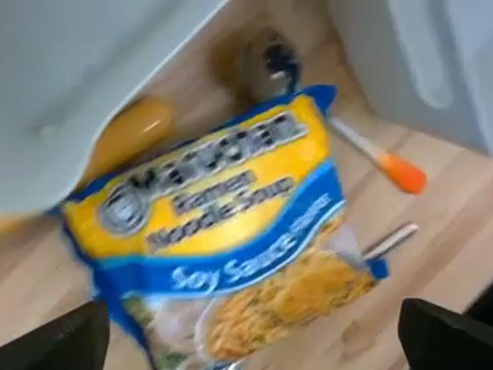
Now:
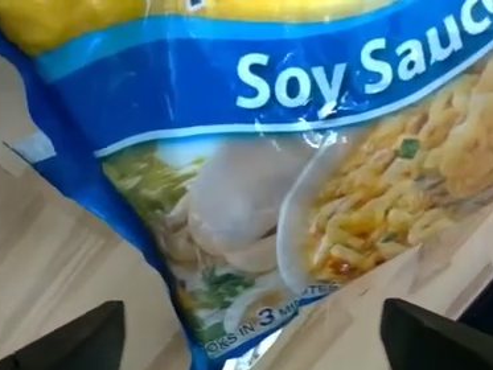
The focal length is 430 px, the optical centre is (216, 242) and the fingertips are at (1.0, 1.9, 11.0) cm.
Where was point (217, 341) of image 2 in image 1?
out of view
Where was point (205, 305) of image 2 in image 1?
[164, 366]
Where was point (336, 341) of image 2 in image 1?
out of view
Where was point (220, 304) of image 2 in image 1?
[171, 366]
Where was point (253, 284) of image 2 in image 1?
[186, 358]
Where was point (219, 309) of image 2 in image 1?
[171, 369]
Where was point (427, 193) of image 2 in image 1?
[270, 320]
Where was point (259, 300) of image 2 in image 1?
[190, 366]
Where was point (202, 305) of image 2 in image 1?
[163, 366]
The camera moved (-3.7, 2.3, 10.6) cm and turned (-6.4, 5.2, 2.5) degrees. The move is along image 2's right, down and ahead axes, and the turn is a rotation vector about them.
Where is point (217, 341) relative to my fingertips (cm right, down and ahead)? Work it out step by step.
Same point in image 1: out of view, so can't triangulate
Depth by eye ≈ 9.7 cm
Right of the camera = (x - centre x) * depth / focal length = (217 - 216) * 9.7 / 430 = 0.0 cm
Down from the camera = (y - centre y) * depth / focal length = (341 - 242) * 9.7 / 430 = 2.2 cm
Offset = (right, down, depth) - fingertips = (0.0, 2.2, 9.7) - (1.0, 1.9, 11.0) = (-1.0, 0.3, -1.3) cm
Between the fingers? yes
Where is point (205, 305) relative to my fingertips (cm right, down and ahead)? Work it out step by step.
Same point in image 1: (164, 366)
Lens distortion: small
Without the rotation = (164, 366) rotated by (6.4, -5.2, -2.5) degrees = (130, 320)
Disparity in x = 130 - 205 = -75 px
Pixels from centre = 130 - 216 = -86 px
Depth = (focal length * move right - pixels from centre * move ahead) / disparity = (430 * (-3.7) - (-86) * 10.6) / (-75) = (-1591 - (-911.6)) / (-75) = -679.4 / (-75) = 9.1 cm
Right of the camera = (x - centre x) * depth / focal length = (205 - 216) * 9.1 / 430 = -0.2 cm
Down from the camera = (y - centre y) * depth / focal length = (305 - 242) * 9.1 / 430 = 1.3 cm
Offset = (right, down, depth) - fingertips = (-0.2, 1.3, 9.1) - (1.0, 1.9, 11.0) = (-1.2, -0.6, -1.9) cm
Between the fingers? maybe
